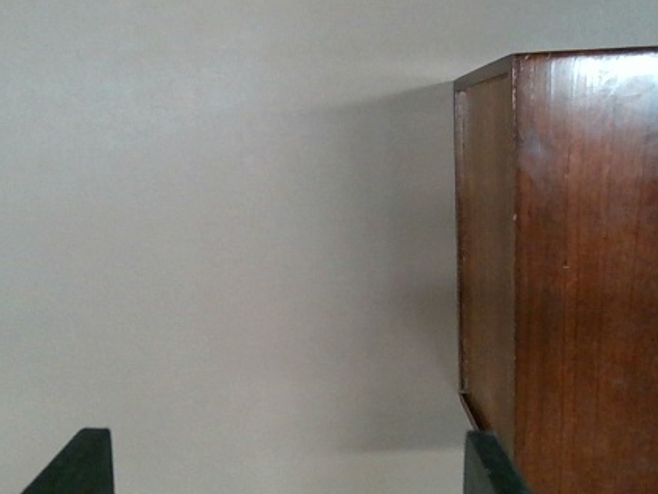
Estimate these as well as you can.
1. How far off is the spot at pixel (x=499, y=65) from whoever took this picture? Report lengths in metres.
Roughly 0.443 metres.
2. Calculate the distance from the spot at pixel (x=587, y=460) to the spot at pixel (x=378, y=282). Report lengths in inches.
~10.7 inches
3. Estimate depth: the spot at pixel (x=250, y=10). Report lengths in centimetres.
Roughly 60.3 centimetres.
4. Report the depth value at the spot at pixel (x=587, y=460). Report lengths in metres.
About 0.459 metres.
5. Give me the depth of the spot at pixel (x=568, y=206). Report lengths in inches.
Looks like 16.7 inches.
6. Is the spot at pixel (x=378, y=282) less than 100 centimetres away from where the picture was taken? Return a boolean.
true
